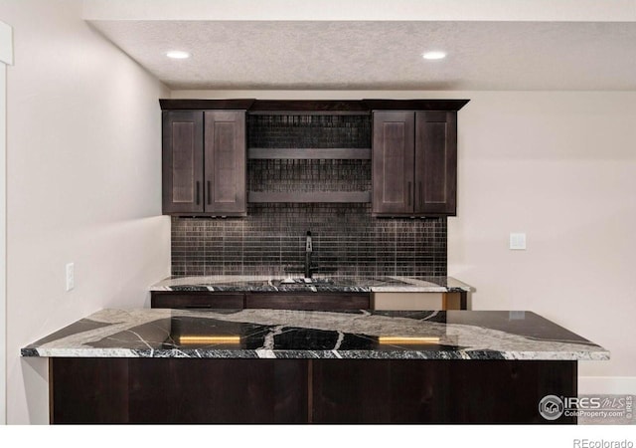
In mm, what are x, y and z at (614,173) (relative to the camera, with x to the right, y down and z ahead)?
(2300, -389, 4266)

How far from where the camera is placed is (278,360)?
81.2 inches

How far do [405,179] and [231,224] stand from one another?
1.42 meters

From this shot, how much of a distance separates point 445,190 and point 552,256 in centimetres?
109

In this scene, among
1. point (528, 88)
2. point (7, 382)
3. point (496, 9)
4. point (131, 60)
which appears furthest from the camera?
point (528, 88)

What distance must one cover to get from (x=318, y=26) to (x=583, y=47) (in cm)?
153

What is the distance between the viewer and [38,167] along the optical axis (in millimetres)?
2195

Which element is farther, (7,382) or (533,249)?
(533,249)

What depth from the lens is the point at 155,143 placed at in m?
3.88

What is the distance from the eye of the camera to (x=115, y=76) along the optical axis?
3.09 m

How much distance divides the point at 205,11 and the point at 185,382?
5.68 feet

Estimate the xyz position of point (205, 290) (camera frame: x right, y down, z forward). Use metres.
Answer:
(-0.77, 0.45, 3.77)

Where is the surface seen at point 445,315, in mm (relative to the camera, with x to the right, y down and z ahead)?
(609, 433, 2621)

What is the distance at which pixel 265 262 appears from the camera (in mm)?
4363

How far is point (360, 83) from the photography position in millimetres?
4000

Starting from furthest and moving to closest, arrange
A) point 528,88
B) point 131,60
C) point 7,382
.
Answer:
1. point 528,88
2. point 131,60
3. point 7,382

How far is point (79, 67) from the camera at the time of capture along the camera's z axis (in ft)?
8.52

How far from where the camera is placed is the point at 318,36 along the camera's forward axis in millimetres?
2900

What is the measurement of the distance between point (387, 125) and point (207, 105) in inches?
51.6

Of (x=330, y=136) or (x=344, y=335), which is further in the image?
(x=330, y=136)

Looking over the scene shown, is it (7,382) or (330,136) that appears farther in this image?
(330,136)

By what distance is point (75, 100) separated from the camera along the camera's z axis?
2547 mm

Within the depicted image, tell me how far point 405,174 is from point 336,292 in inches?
38.9
